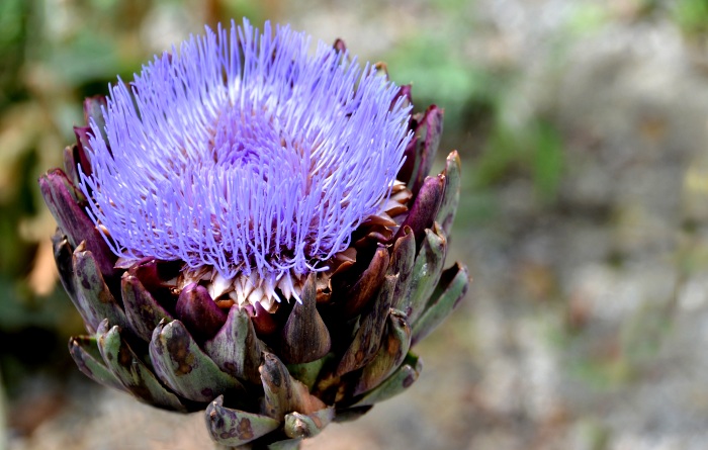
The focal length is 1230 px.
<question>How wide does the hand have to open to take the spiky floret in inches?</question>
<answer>3.7 in.</answer>
